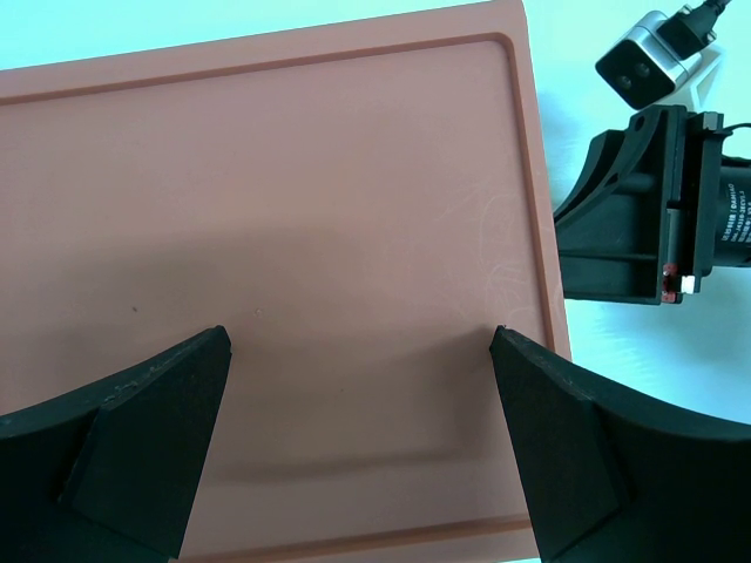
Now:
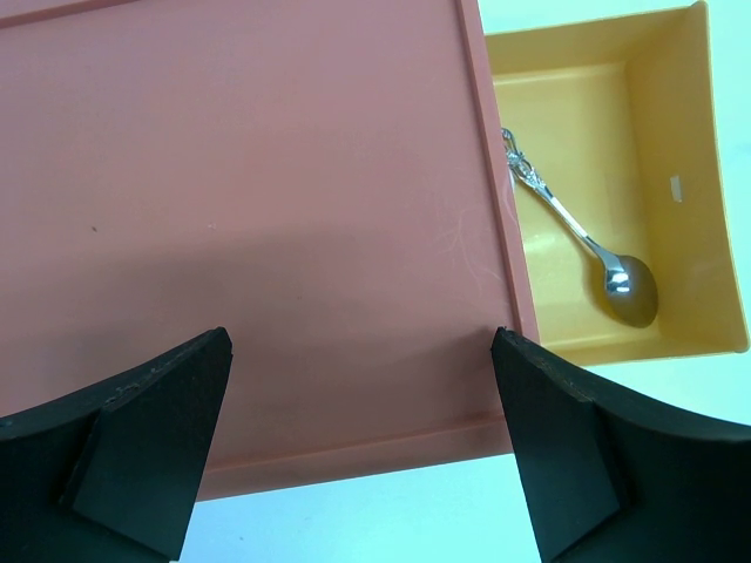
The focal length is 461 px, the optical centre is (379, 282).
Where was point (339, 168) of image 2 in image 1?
[397, 268]
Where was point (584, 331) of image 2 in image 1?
hidden
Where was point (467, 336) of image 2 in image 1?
moved
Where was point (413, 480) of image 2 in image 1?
hidden
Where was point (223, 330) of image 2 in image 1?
on the gripper
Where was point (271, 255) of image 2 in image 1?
[325, 356]
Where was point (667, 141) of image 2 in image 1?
hidden
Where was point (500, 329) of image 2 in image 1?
on the gripper
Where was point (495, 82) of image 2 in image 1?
hidden
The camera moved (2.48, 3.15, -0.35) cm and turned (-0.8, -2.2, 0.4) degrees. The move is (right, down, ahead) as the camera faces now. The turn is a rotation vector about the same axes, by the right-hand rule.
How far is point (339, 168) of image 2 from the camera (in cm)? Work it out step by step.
Same point in image 1: (397, 268)
Lens distortion: small
Without the rotation = (397, 268) rotated by (0.8, 2.2, -0.4) degrees = (415, 261)
Disparity in y = 261 − 168 = 93 px
Pixels from centre = 261 − 282 = -21 px
Depth = (focal length × move down − pixels from centre × move ahead) ÷ disparity = (461 × 3.15 − (-21) × (-0.35)) ÷ 93 = (1452.15 − 7.35) ÷ 93 = 1444.8 ÷ 93 = 15.5 cm
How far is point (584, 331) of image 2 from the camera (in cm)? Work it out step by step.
Same point in image 1: hidden, so can't triangulate
Estimated depth ≈ 30.5 cm
